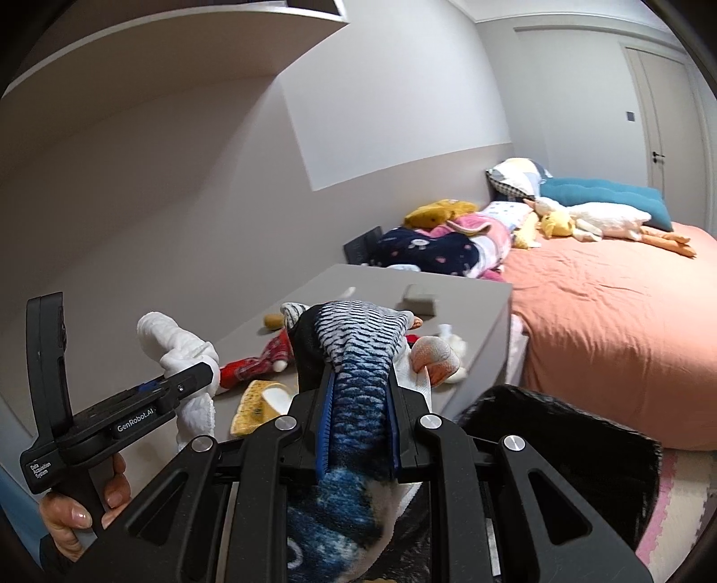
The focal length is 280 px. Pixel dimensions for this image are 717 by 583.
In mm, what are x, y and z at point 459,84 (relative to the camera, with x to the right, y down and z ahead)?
(640, -1390, 1268)

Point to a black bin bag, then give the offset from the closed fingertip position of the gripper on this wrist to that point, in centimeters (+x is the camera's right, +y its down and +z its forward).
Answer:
[560,431], offset (29.2, 15.2, 15.9)

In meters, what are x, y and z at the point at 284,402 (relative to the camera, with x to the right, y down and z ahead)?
(-0.091, 0.123, 0.313)

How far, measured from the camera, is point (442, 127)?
114.3cm

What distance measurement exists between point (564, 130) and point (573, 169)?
41.0 cm

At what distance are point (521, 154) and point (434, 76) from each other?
1.71 metres

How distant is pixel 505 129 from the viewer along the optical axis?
79.64 inches

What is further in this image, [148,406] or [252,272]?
[252,272]

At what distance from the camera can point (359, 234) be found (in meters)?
0.85

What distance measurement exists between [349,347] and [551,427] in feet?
1.25

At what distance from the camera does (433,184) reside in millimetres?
1127

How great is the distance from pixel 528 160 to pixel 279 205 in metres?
1.97

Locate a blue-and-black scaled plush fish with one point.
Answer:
[359, 354]

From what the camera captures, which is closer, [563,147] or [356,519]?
[356,519]

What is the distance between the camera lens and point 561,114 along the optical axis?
166.1 cm

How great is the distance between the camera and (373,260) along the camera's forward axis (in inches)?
33.53

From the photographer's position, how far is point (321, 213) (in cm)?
73.7

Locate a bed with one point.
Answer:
(619, 323)

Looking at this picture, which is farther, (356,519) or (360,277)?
(360,277)

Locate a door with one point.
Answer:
(668, 121)

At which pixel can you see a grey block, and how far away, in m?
[421,298], 0.452 m

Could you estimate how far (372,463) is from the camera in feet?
0.26
